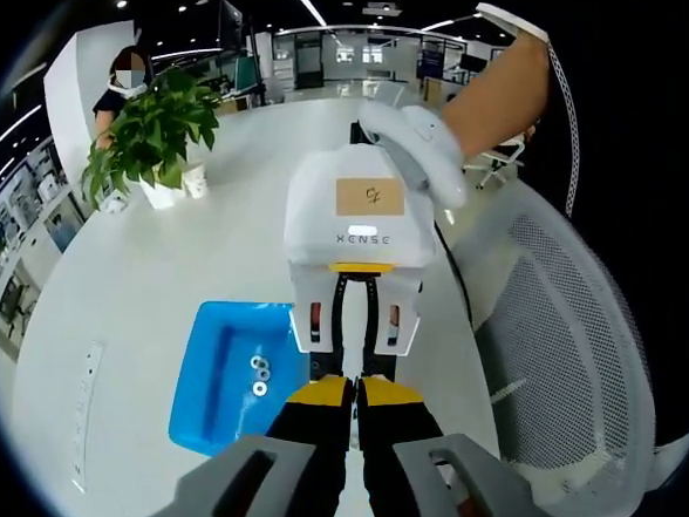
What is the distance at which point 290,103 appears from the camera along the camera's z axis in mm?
1337

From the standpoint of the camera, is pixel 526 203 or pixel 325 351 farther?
pixel 526 203

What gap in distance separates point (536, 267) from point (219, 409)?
40.6 cm

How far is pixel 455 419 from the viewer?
200 millimetres

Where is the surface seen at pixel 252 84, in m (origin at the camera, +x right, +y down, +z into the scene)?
(-0.628, -1.172, 1.288)

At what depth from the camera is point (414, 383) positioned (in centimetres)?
23.5

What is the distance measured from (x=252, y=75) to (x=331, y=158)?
5.722ft

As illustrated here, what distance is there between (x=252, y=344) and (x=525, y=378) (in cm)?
32.9

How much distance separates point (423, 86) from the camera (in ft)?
13.308

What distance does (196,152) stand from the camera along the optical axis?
80.1 cm

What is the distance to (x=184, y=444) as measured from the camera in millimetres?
140

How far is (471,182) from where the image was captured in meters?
1.993

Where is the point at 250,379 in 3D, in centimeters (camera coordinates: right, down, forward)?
(-10.6, 13.3, 23.9)

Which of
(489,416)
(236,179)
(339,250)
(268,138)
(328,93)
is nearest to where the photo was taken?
(339,250)

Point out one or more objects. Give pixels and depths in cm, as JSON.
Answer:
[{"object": "tray", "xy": [219, 417], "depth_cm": 20.3}]

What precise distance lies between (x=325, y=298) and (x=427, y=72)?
616.9cm

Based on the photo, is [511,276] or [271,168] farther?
[271,168]

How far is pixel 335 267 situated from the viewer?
0.102 m
